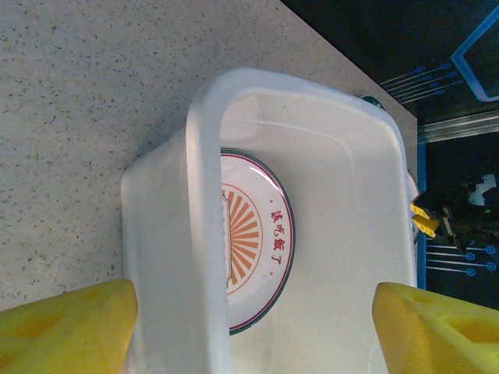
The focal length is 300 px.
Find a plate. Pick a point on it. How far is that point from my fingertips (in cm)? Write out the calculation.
Where the fingertips would meet: at (253, 298), depth ≈ 9.3 cm
Plate: at (262, 234), depth ≈ 34.6 cm
Ahead = object depth - fingertip depth = 34.6 - 9.3 = 25.3 cm
Right of the fingertips ≈ 1.3 cm
Down from the fingertips ≈ 2.0 cm
Straight-line distance = √(ahead² + right² + down²) = √(25.3² + 1.3² + 2.0²) = 25.4 cm
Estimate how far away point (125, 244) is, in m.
0.27
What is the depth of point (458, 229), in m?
0.50
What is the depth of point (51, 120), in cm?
25.3
